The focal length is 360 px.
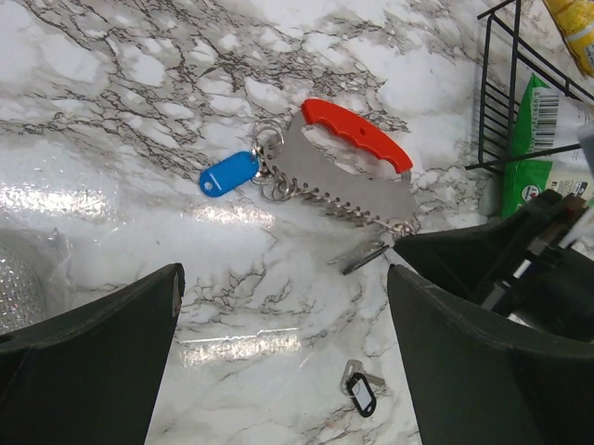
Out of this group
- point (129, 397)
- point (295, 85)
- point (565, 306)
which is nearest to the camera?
point (129, 397)

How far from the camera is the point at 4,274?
0.16 metres

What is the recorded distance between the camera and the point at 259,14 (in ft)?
0.96

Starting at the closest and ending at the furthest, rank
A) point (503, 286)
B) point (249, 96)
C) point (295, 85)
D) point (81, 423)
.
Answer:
point (81, 423) → point (503, 286) → point (249, 96) → point (295, 85)

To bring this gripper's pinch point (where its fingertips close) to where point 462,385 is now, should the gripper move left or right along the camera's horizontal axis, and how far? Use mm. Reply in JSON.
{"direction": "right", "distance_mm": 44}

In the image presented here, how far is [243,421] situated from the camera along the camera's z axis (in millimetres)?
278

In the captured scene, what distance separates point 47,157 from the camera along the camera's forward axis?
0.22 meters

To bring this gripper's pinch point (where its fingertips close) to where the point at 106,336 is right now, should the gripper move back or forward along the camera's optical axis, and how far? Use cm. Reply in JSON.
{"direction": "back", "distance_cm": 5.9}

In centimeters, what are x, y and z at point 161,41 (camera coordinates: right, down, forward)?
(-9.7, -13.1, 25.3)

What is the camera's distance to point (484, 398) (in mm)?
73

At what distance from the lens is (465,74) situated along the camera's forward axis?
0.43 metres

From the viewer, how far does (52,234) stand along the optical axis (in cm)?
21.8

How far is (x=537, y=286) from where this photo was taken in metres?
0.22

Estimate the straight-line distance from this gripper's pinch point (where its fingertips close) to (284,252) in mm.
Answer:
152

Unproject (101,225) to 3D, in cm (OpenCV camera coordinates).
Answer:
(-12.7, -0.1, 23.2)

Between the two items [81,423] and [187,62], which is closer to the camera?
[81,423]

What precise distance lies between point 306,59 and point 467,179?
0.24 m

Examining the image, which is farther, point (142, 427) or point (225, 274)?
point (225, 274)

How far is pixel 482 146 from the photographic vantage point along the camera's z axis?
16.48 inches

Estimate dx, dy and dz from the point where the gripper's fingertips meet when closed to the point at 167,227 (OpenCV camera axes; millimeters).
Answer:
(-86, -18, 104)

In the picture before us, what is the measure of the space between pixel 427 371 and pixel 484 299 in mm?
167

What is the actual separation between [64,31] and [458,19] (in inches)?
16.28

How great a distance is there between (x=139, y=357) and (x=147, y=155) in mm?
173

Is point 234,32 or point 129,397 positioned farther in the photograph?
point 234,32

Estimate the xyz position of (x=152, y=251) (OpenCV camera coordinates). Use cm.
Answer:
(-10.0, 1.7, 24.7)

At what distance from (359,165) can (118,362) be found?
285mm

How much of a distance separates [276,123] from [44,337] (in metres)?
0.25
